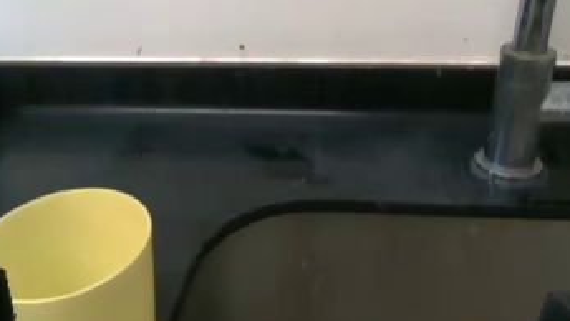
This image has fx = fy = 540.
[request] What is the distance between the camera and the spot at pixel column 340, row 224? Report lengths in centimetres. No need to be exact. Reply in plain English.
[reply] The spot at pixel column 340, row 224 sits about 39 cm away.
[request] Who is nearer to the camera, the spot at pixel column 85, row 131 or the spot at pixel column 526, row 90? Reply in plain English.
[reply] The spot at pixel column 526, row 90 is in front.
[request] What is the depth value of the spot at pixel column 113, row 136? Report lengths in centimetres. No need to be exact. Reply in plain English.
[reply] It's roughly 48 cm from the lens.
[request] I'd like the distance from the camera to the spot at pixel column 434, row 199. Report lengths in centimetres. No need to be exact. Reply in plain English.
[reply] 40 cm, roughly.
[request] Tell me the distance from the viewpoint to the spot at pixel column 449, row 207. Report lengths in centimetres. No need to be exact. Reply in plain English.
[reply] 39 cm, roughly.
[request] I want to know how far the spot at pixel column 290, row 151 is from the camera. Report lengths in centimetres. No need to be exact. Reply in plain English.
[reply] The camera is 46 cm from the spot at pixel column 290, row 151.
